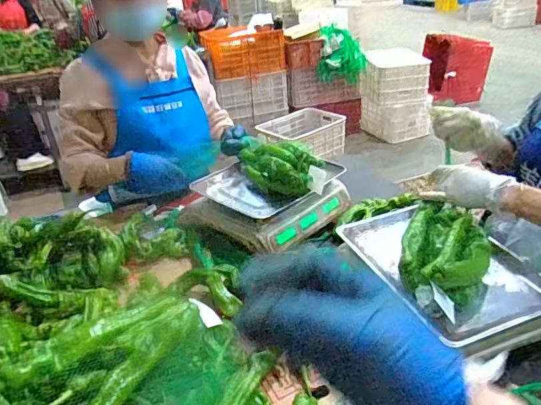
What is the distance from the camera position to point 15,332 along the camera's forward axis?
722 millimetres

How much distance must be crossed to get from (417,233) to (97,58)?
2.920 feet

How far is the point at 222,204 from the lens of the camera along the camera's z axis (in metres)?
1.014

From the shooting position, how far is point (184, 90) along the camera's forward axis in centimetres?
121.5

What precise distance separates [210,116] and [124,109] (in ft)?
0.933

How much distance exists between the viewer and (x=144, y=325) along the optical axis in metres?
0.638

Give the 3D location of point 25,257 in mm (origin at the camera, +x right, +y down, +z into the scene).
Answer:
(-499, 112, 912)

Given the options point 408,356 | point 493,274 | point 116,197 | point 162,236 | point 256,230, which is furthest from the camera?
point 116,197

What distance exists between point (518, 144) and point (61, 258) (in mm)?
1010

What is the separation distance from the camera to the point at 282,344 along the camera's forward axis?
0.249 metres

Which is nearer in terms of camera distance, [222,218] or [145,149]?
[222,218]

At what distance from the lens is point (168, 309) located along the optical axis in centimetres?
68.9

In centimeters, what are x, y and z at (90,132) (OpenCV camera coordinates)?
(-45.9, -17.7, 113.9)

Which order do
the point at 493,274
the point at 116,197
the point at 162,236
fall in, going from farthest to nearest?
the point at 116,197
the point at 162,236
the point at 493,274

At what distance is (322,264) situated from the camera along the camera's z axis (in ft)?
0.879

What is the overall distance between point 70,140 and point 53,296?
46.9 centimetres

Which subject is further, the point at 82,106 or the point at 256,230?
the point at 82,106

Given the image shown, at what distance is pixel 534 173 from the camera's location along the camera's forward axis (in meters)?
0.900

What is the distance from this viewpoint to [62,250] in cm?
93.1

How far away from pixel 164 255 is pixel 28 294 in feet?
0.961

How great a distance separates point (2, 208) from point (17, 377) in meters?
2.282

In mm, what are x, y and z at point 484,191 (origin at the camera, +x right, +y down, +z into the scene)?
(379, -20, 794)

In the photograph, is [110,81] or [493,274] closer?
[493,274]
